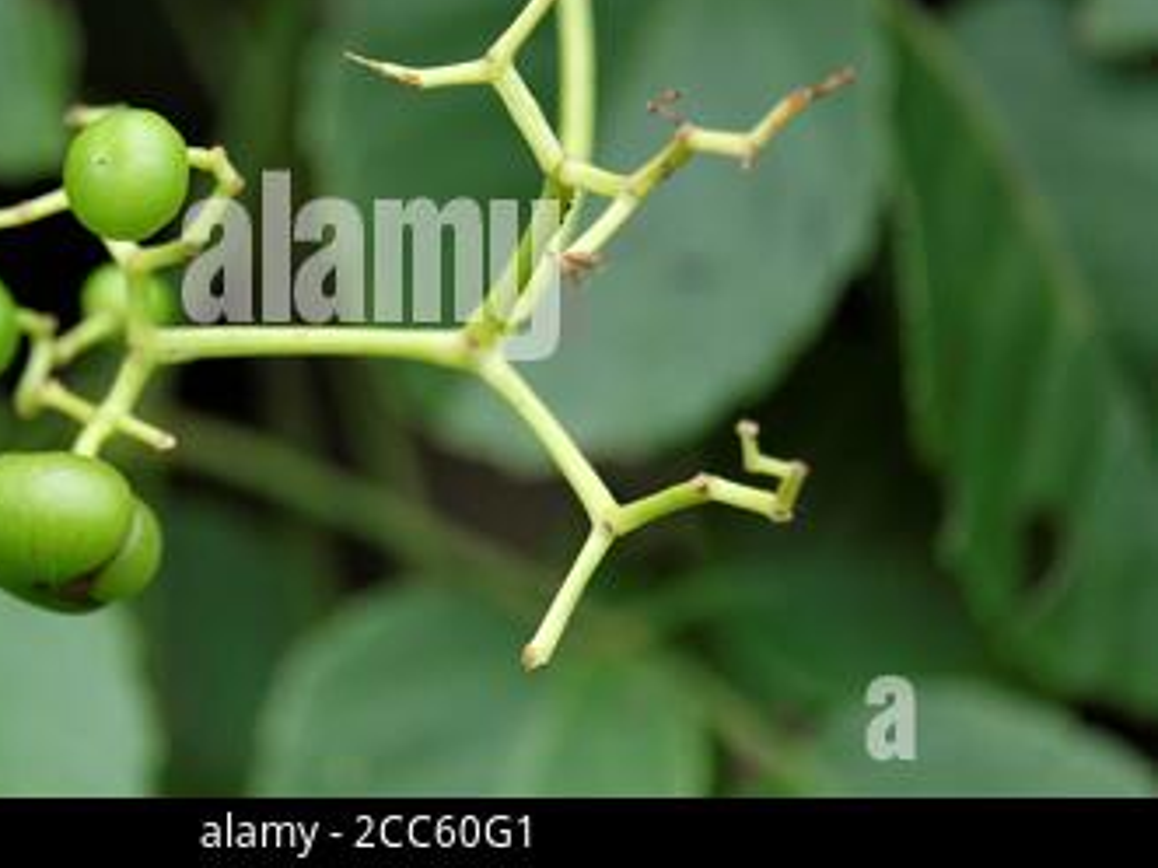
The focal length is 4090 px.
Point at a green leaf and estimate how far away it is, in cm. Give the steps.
Position in the image: (470, 712)
Endpoints: (271, 698), (704, 733)
Span in the image = √((704 - 271)² + (733 - 698)²) = 434 px
Actual span ≈ 3.1 cm
Depth = focal length · actual span / span in the image = 4090 · 3.1 / 434 = 29.2 cm
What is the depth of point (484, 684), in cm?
29.4
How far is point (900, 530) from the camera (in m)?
0.312
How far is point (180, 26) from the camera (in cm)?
33.3
